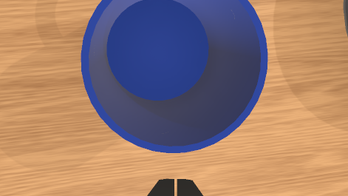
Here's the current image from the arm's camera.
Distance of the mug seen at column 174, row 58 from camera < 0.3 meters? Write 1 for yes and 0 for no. 1
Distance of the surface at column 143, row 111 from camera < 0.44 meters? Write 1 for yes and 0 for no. 1
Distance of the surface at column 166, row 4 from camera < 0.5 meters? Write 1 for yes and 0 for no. 1
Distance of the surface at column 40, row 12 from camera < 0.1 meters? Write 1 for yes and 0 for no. 0
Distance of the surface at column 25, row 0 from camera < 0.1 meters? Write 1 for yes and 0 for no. 0
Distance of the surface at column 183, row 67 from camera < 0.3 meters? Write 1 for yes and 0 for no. 1
